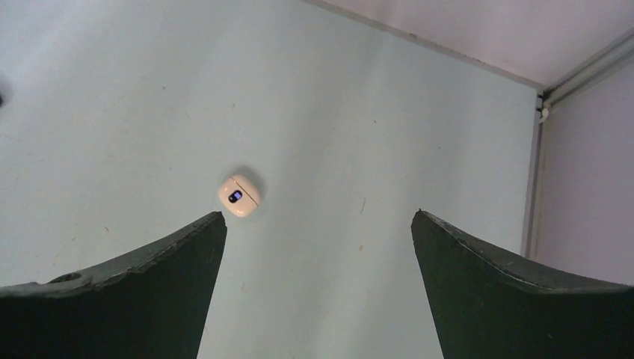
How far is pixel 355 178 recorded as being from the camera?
0.470 metres

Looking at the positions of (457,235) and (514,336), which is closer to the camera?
(514,336)

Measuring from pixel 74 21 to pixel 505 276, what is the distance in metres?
0.644

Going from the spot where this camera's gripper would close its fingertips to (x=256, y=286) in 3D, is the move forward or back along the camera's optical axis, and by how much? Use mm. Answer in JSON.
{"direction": "forward", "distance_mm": 257}

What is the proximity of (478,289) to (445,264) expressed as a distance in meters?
0.023

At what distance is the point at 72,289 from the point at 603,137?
62.1cm

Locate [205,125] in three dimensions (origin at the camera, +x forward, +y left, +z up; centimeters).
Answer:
(46.3, 16.4, 8.0)

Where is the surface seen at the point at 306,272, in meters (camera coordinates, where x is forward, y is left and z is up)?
(0.420, 0.018, -0.119)

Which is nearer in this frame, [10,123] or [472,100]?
[10,123]

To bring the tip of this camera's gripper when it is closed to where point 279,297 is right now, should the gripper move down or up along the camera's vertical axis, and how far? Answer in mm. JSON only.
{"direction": "down", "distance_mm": 130}

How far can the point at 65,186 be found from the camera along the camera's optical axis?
1.347 feet

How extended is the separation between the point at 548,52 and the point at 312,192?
458mm

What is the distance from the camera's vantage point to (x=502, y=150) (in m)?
0.519

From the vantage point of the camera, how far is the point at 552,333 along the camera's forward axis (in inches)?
2.40

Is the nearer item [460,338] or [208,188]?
[460,338]

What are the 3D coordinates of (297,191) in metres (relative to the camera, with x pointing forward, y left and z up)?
(0.452, 0.031, -0.014)

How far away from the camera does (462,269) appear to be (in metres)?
0.099

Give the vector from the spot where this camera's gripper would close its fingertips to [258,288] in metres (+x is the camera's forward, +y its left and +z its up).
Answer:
(0.256, 0.077, -0.118)

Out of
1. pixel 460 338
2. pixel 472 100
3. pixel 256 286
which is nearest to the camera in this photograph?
pixel 460 338

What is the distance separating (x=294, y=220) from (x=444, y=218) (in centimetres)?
21.9

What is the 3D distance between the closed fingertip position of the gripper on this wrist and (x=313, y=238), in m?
0.291

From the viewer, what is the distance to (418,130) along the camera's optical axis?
509mm

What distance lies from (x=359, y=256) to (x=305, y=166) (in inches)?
5.81

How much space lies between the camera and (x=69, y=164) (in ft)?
1.377

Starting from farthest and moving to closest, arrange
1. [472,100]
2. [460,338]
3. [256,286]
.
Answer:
[472,100]
[256,286]
[460,338]

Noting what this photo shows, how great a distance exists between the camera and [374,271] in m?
0.432

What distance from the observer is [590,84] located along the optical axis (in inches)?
20.53
